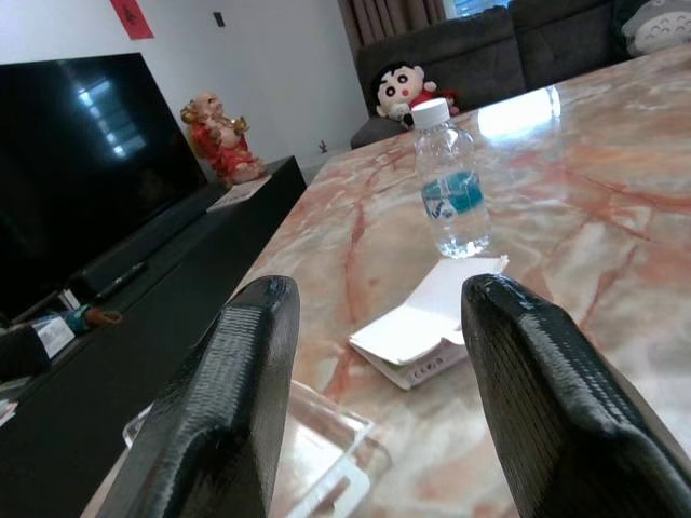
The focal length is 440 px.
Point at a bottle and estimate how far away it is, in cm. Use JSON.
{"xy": [445, 161], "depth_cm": 36.9}
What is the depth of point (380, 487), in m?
0.230
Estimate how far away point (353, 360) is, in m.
0.334
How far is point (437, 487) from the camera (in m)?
0.219
